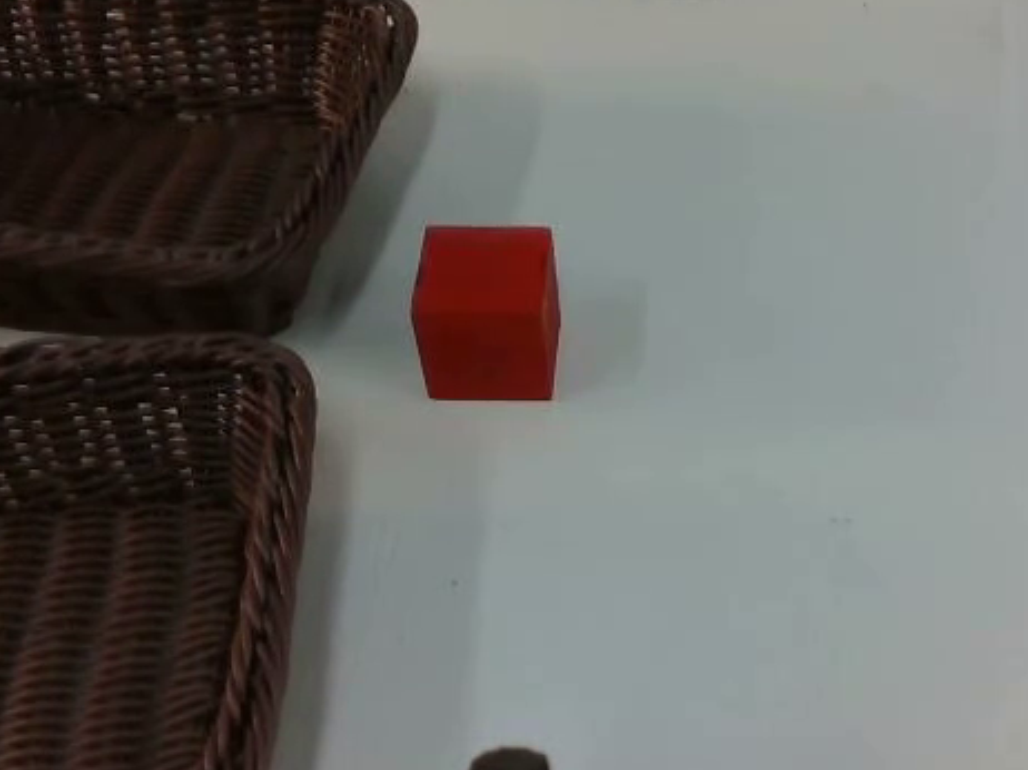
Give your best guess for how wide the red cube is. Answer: Around 5.7 cm.
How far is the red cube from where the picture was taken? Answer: Around 50.0 cm.
